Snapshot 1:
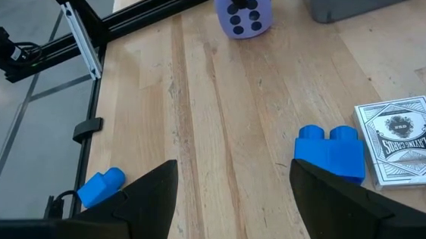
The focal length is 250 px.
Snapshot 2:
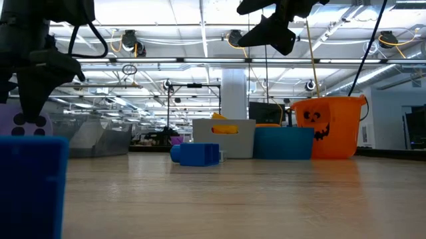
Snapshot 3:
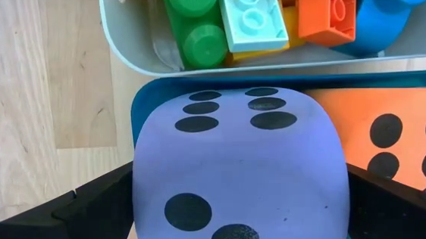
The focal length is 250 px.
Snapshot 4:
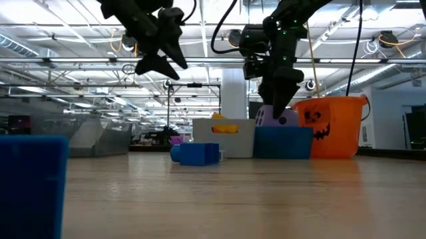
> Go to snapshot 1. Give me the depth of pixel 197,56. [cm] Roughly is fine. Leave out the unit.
43
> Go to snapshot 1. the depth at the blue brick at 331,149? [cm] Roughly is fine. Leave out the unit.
24
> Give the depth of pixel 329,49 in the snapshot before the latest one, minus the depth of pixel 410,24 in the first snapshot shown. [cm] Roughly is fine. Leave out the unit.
-14
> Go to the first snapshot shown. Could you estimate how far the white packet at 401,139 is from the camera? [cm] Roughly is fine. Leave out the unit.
24
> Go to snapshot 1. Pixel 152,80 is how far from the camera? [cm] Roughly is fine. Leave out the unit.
44
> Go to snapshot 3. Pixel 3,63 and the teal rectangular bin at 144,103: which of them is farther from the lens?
pixel 3,63
